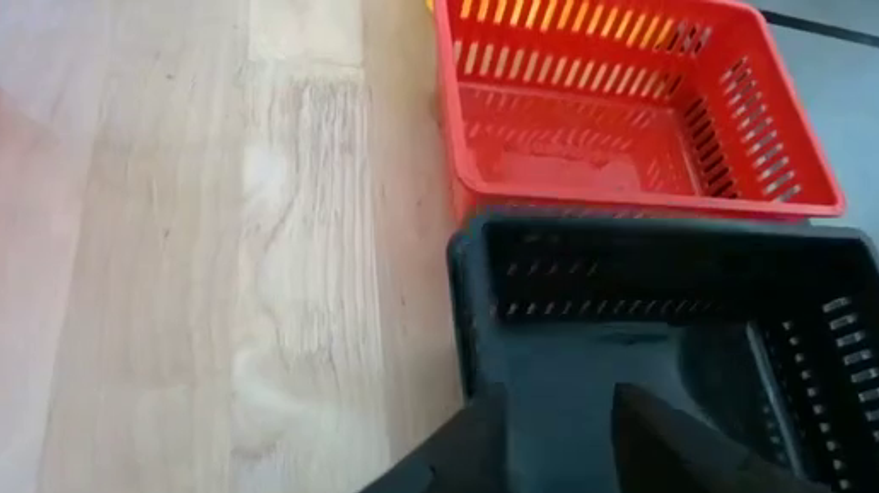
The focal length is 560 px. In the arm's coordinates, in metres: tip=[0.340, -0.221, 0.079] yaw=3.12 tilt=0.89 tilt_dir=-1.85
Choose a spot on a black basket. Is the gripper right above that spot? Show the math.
Black basket: at (736, 316)
Spot straight below the gripper: (461, 483)
Error right in the picture: about 0.107 m
Error up in the picture: about 0.069 m
Picture right, in the arm's axes = (cos(yaw), sin(yaw)) = (cos(3.12), sin(3.12)) = (-1.000, 0.022)
Picture up, in the arm's axes = (-sin(yaw), cos(yaw)) = (-0.022, -1.000)
Move = error right * picture right + error up * picture up = 0.107 * (-1.000, 0.022) + 0.069 * (-0.022, -1.000) = (-0.109, -0.067) m
Goal = tip + move = (0.340, -0.221) + (-0.109, -0.067) = (0.231, -0.288) m
Distance to move = sqrt((-0.109)^2 + (-0.067)^2) = 0.128 m
Lined up (within 0.02 m)? 0.128 >= 0.02, so no
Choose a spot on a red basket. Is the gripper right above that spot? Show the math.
Red basket: at (623, 108)
Spot straight below the gripper: (461, 483)
Error right in the picture: about 0.070 m
Error up in the picture: about 0.180 m
Picture right, in the arm's axes = (cos(yaw), sin(yaw)) = (cos(3.12), sin(3.12)) = (-1.000, 0.022)
Picture up, in the arm's axes = (-sin(yaw), cos(yaw)) = (-0.022, -1.000)
Move = error right * picture right + error up * picture up = 0.070 * (-1.000, 0.022) + 0.180 * (-0.022, -1.000) = (-0.074, -0.178) m
Goal = tip + move = (0.340, -0.221) + (-0.074, -0.178) = (0.266, -0.399) m
Distance to move = sqrt((-0.074)^2 + (-0.178)^2) = 0.193 m
Lined up (within 0.02 m)? 0.193 >= 0.02, so no
